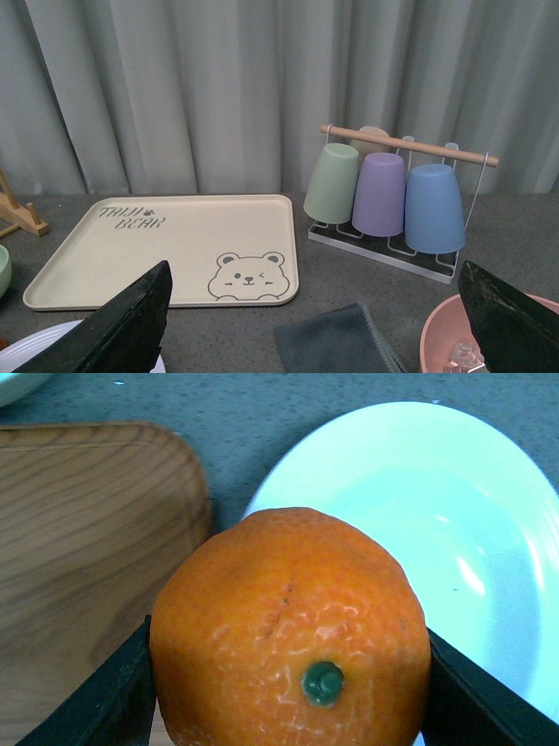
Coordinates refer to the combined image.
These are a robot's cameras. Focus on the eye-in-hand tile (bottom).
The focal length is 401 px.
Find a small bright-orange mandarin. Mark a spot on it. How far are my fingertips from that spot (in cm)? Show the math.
Where the fingertips would meet: at (285, 639), depth ≈ 10.2 cm
Small bright-orange mandarin: at (290, 642), depth ≈ 7.4 cm
Forward = object depth − fingertip depth = 7.4 − 10.2 = -2.8 cm
Right of the fingertips ≈ -0.2 cm
Down from the fingertips ≈ -0.4 cm
Total distance = √(forward² + right² + down²) = √((-2.8)² + (-0.2)² + (-0.4)²) = 2.8 cm
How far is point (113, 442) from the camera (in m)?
0.182
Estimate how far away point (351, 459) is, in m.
0.191
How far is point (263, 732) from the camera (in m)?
0.075
